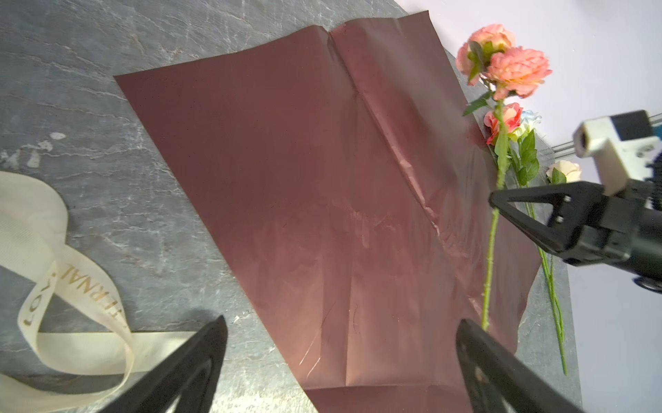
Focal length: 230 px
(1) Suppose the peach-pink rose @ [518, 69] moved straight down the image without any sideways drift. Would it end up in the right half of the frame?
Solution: Yes
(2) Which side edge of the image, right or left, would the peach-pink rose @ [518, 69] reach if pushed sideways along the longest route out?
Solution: Left
